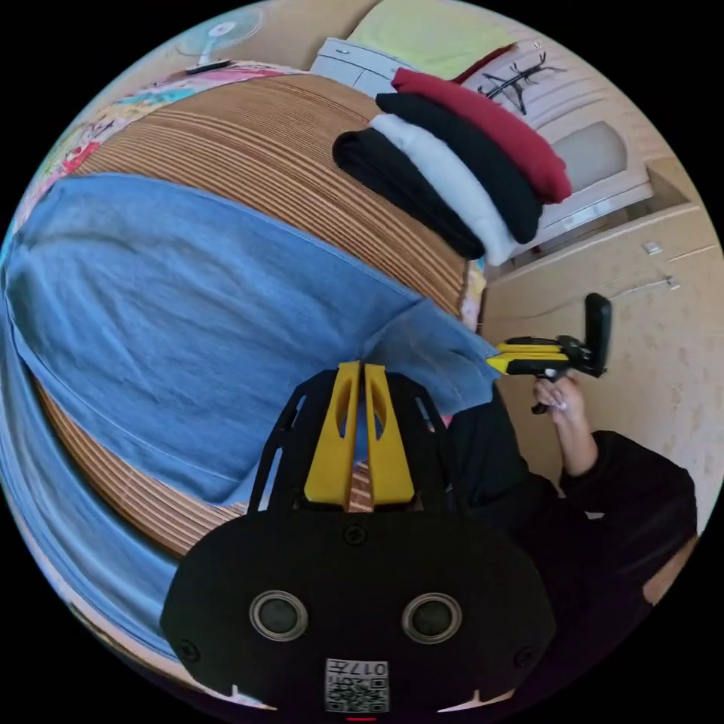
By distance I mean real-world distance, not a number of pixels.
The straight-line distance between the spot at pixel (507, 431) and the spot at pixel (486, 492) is 12.8 centimetres.
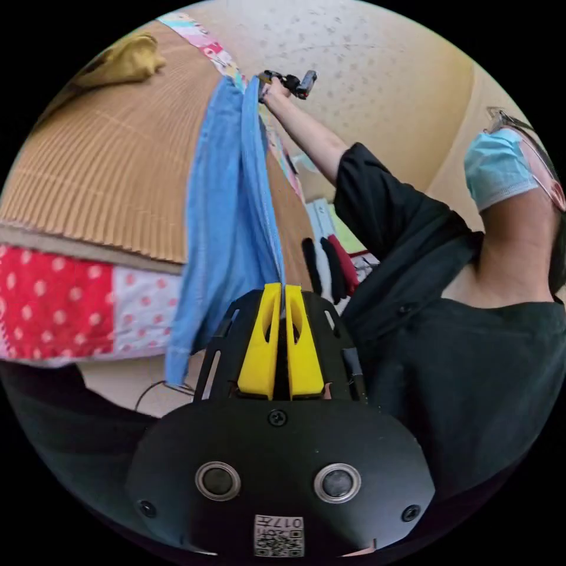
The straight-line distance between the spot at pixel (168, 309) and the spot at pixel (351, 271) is 97.3 centimetres.
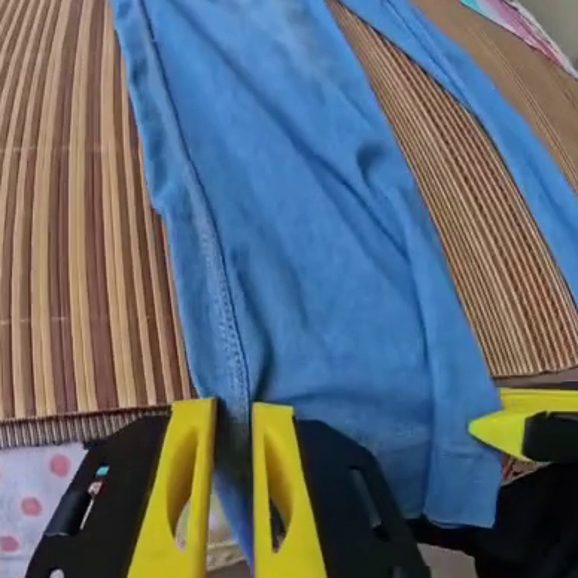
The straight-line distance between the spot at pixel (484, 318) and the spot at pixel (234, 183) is 21.7 centimetres.
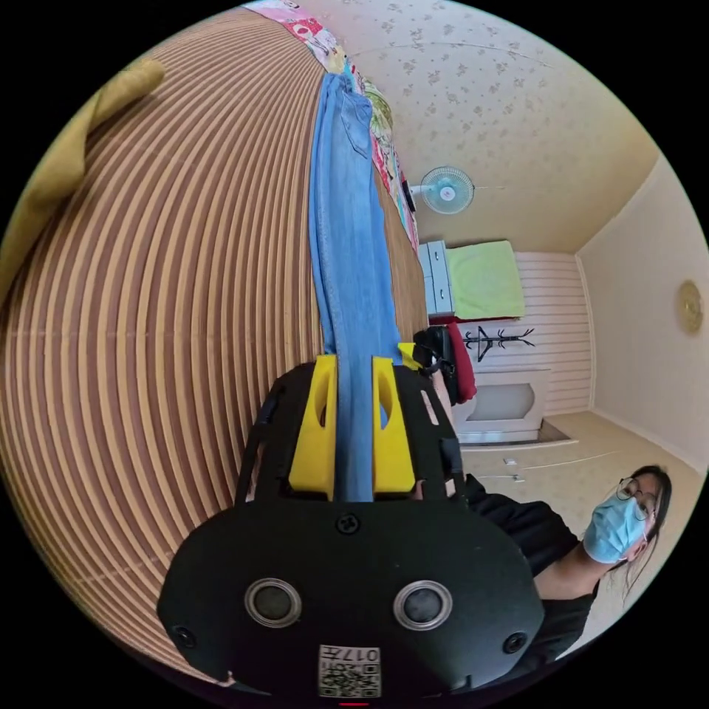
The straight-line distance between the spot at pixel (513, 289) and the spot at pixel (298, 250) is 282.4 centimetres.
